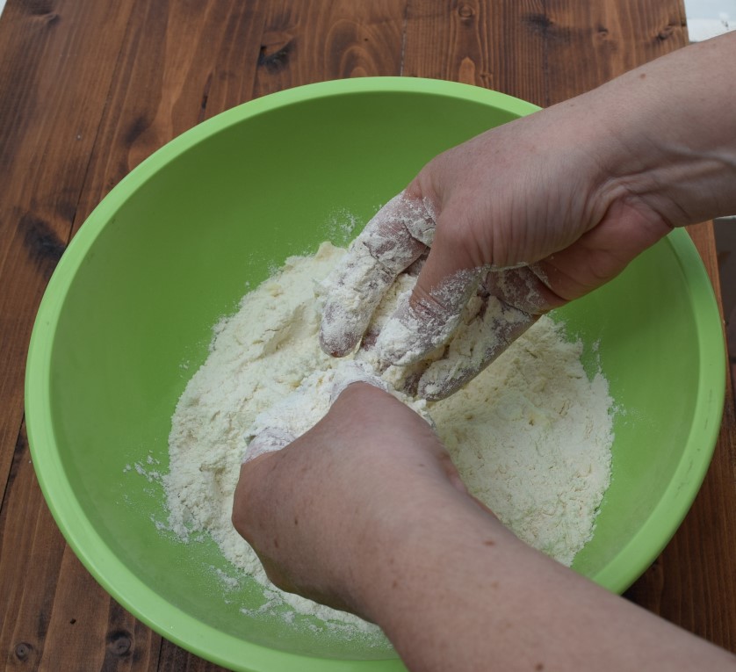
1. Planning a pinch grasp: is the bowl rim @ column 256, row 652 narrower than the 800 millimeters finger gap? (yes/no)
yes
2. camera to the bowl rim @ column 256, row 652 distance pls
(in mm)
I'd say 463 millimeters.
